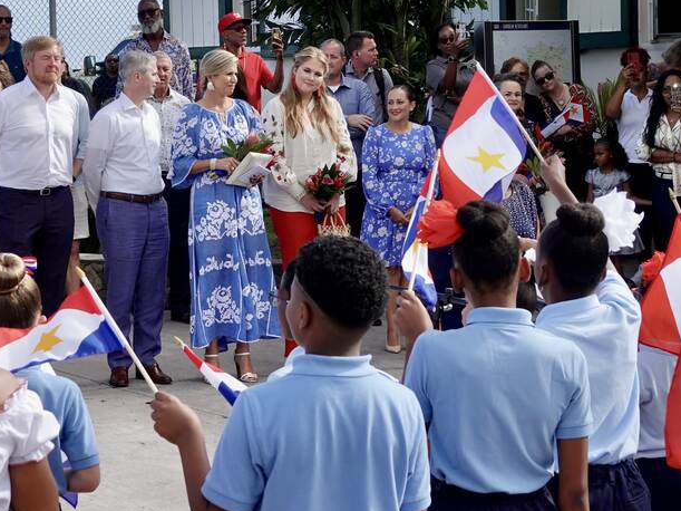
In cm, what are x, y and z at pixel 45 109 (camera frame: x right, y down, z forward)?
(-176, -87, 893)

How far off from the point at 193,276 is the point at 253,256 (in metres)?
0.39

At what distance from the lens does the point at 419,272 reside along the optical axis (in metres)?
5.41

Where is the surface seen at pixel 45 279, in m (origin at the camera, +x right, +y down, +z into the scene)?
(-1.81, 0.15, 9.19)

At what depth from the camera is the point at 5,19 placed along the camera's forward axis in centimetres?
1356

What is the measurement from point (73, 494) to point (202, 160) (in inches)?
185

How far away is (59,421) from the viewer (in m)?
4.07

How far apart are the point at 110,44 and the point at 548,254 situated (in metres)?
13.9

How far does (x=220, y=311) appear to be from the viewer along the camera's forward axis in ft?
30.2

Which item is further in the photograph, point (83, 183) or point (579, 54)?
point (579, 54)

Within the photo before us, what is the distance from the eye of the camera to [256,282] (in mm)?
9316

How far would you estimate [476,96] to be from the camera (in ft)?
20.2

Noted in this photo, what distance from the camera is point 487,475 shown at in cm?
372

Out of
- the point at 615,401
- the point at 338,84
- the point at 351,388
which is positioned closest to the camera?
the point at 351,388

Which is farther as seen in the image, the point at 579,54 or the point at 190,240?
the point at 579,54

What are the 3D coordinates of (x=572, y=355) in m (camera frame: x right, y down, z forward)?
(0.59, 0.25, 3.81)

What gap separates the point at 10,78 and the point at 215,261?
2.49 meters

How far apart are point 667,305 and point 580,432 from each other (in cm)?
118

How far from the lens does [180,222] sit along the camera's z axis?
11362mm

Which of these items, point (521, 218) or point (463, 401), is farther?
point (521, 218)

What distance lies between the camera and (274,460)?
3138 millimetres

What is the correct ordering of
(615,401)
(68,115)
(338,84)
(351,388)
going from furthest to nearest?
(338,84), (68,115), (615,401), (351,388)

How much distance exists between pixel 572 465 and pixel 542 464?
75mm
